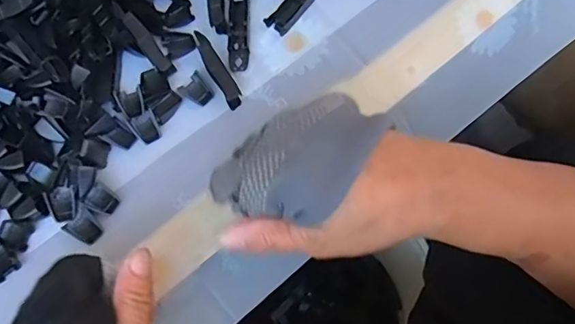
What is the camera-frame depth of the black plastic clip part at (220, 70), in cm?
37.1
